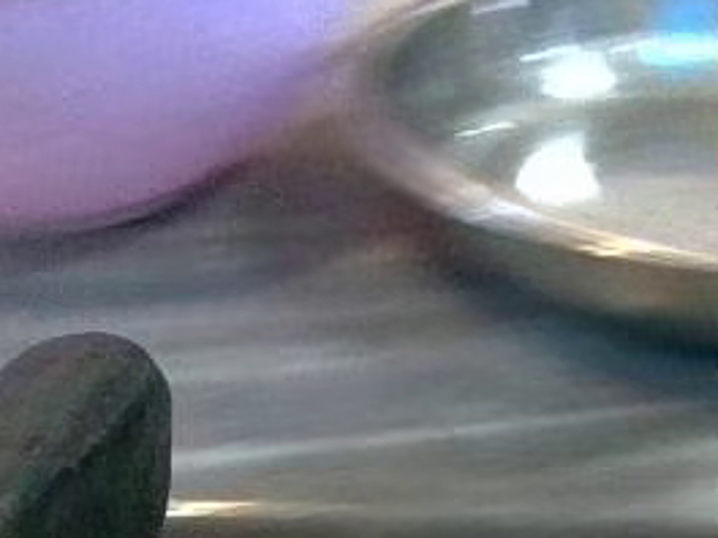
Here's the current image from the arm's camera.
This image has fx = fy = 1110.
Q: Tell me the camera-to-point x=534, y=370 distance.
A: Somewhere near 18.6 centimeters.
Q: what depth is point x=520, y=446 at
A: Estimated at 17.0 centimeters.
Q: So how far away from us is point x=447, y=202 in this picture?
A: That's 18.4 centimeters.
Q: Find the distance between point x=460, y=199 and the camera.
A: Somewhere near 18.1 centimeters.
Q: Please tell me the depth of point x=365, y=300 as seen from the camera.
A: 20.8 centimeters or so.
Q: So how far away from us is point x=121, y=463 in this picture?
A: Close to 8.7 centimeters.
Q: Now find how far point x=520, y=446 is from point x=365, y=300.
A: It comes to 5.0 centimeters.
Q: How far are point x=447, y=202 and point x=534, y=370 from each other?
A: roughly 3.2 centimeters
